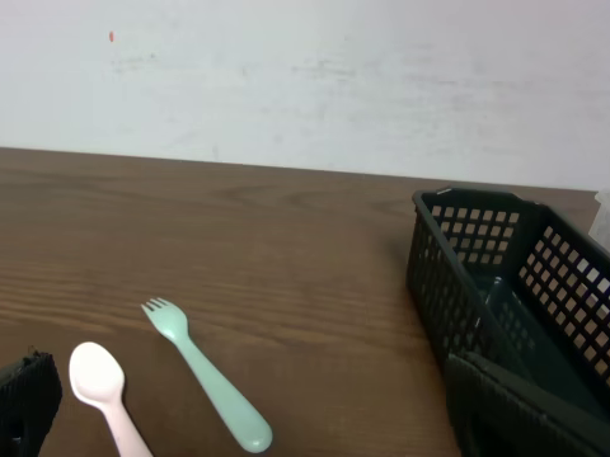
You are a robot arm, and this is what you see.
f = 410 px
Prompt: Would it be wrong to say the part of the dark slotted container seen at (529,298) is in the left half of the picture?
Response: Yes.

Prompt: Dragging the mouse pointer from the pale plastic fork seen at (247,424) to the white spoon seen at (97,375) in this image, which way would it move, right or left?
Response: Left.

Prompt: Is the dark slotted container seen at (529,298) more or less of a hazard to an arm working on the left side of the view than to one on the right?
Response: Less.

